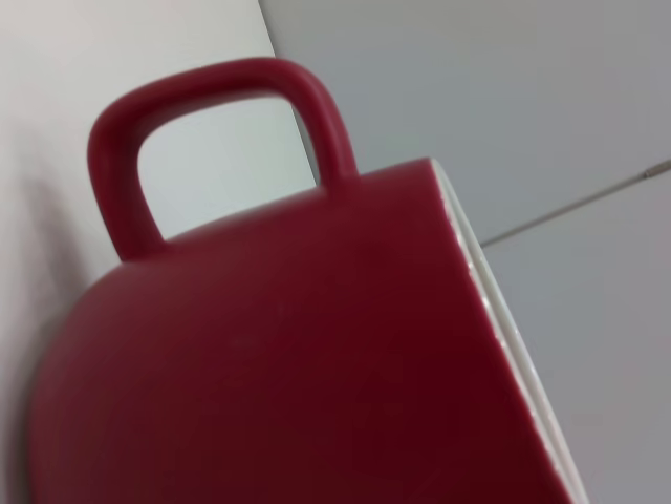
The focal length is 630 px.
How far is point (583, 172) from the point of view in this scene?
371mm

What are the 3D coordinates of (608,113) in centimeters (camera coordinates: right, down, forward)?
(15.1, -7.9, 36.3)

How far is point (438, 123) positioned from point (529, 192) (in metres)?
0.070

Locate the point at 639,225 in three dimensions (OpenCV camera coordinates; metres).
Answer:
(0.171, -0.016, 0.370)

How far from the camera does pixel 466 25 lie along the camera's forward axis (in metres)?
0.390

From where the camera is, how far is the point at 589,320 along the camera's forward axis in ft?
1.247

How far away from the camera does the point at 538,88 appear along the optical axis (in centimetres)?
37.7

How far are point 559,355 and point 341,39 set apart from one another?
23.5 centimetres

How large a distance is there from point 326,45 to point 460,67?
84 mm

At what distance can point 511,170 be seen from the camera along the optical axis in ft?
1.252

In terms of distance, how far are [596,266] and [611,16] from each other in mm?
140

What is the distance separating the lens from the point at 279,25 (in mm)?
396

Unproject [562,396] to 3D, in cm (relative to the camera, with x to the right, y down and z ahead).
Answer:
(13.5, 8.7, 39.2)

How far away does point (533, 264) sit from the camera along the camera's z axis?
378mm

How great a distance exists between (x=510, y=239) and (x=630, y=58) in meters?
0.118

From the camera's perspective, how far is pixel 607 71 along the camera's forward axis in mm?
358

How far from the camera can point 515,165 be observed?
0.381m

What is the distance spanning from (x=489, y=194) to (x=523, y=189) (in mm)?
20
